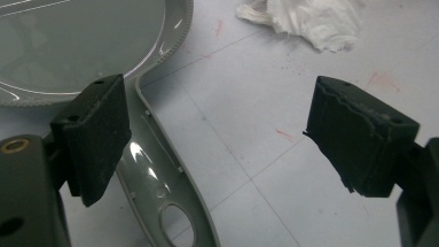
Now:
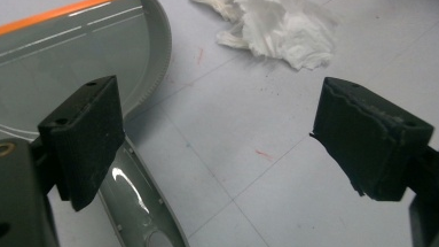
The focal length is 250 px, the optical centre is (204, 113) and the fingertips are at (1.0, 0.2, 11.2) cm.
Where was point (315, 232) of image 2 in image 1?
[337, 219]
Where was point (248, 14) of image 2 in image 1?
out of view
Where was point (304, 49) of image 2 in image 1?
[328, 30]
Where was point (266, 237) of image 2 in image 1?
[285, 220]
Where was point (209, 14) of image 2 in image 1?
out of view
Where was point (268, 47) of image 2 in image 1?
[292, 24]
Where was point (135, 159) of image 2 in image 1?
[151, 124]
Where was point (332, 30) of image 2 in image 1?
[359, 12]
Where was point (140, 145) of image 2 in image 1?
[155, 111]
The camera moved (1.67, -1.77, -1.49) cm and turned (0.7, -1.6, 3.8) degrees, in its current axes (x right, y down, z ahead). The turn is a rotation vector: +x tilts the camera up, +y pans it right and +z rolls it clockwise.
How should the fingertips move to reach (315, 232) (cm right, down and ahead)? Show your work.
In image 1: (337, 219)
Lens distortion: small
With the camera's turn undone = (337, 219) rotated by (-0.7, 1.6, -3.8) degrees = (354, 215)
Parallax in x = 354 - 315 = 39 px
Pixels from centre = 354 - 204 = 150 px
Depth = (focal length * move right - pixels from centre * move ahead) / parallax = (250 * 1.67 - 150 * (-1.49)) / 39 = (417.5 - (-223.5)) / 39 = 641 / 39 = 16.4 cm
Right of the camera = (x - centre x) * depth / focal length = (315 - 204) * 16.4 / 250 = 7.3 cm
Down from the camera = (y - centre y) * depth / focal length = (232 - 113) * 16.4 / 250 = 7.8 cm
From the fingertips = (right, down, depth) - fingertips = (7.3, 7.8, 16.4) - (1.0, 0.2, 11.2) = (6.3, 7.6, 5.2) cm
Between the fingers? no
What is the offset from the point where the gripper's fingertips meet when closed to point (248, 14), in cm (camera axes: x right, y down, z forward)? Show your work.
In image 1: out of view, so can't triangulate
Depth ~ 20.7 cm
Right of the camera = (x - centre x) * depth / focal length = (248 - 204) * 20.7 / 250 = 3.6 cm
Down from the camera = (y - centre y) * depth / focal length = (14 - 113) * 20.7 / 250 = -8.2 cm
From the fingertips = (right, down, depth) - fingertips = (3.6, -8.2, 20.7) - (1.0, 0.2, 11.2) = (2.6, -8.4, 9.5) cm
Between the fingers? no
